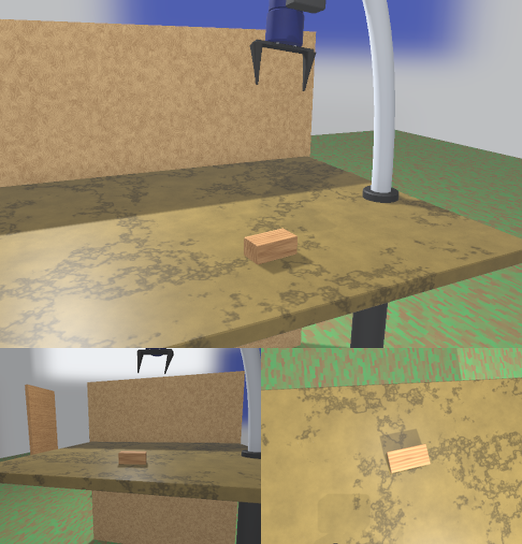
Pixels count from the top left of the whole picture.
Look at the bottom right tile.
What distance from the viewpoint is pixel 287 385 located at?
3.974 ft

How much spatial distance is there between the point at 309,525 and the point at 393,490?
7.31 inches

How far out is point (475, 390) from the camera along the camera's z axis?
0.456 metres

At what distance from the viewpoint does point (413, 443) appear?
1.414 feet

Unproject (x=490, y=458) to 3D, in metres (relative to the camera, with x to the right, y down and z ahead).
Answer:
(0.247, 0.032, 0.436)

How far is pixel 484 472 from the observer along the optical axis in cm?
43.1

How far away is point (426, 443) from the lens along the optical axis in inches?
17.04

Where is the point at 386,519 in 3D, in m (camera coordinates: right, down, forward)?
(-0.009, 0.161, 0.408)

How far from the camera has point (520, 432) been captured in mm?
449

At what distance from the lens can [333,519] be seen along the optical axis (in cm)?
40.3

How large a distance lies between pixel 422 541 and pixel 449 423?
0.912ft

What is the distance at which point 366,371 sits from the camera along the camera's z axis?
1.249 meters
